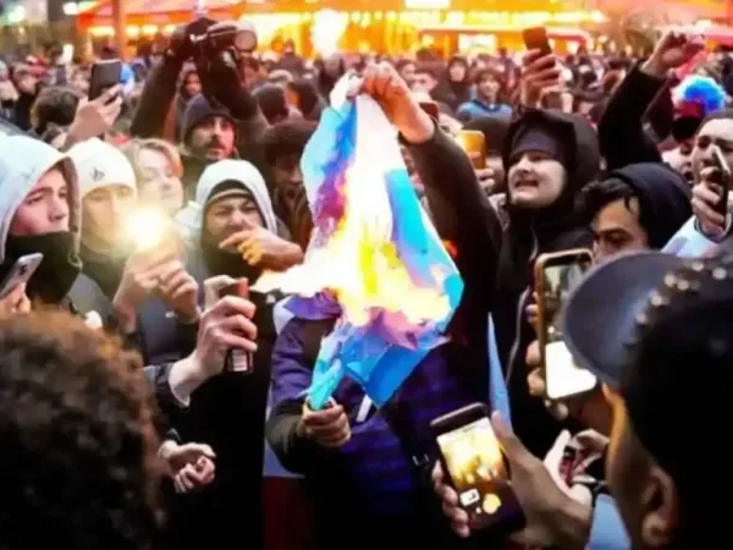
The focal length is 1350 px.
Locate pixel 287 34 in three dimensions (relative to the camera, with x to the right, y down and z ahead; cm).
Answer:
(-162, -494, 2774)

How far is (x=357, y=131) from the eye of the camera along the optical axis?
9.98 feet

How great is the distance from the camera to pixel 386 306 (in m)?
2.94

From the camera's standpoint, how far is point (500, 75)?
12277 mm

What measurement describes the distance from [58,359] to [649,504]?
63cm

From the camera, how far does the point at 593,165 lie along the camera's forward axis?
4.08 m

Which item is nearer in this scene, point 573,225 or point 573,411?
point 573,411

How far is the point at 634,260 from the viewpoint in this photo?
199 centimetres

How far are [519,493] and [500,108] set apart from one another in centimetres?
724

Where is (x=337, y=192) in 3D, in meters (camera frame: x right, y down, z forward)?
(-0.06, -0.19, 3.04)

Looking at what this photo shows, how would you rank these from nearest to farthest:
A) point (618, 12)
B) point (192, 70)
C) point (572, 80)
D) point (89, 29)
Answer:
point (192, 70), point (572, 80), point (618, 12), point (89, 29)

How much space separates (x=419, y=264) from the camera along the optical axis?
9.73 feet

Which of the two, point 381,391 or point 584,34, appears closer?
point 381,391

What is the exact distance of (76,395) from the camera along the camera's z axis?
1372 mm

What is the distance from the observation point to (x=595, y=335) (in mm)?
1795

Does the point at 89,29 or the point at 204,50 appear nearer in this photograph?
the point at 204,50

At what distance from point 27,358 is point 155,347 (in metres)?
2.27

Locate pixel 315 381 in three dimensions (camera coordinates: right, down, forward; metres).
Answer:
(-0.11, 0.24, 3.06)

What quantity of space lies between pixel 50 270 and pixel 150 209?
113cm

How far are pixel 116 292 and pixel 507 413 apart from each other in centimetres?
112

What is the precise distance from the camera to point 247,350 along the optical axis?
3.17 metres

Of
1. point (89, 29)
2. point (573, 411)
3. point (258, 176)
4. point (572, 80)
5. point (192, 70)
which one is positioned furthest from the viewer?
point (89, 29)

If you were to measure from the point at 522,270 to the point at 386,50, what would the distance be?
71.2 ft
